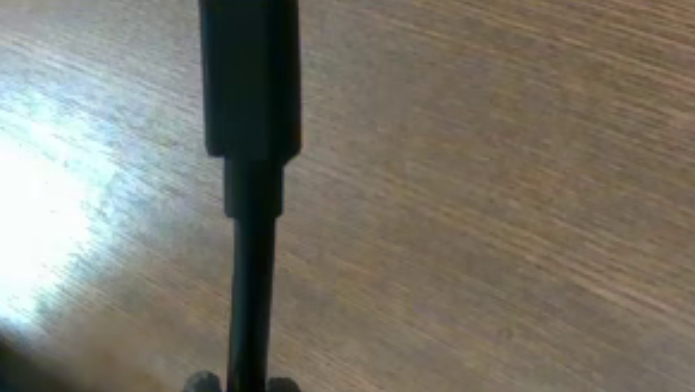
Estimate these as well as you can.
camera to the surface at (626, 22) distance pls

About 237 mm.

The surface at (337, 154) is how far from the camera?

About 278 mm.

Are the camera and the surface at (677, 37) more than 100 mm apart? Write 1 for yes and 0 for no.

1

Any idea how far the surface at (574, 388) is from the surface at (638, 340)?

About 25 mm.

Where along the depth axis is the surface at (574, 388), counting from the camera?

About 257 mm.

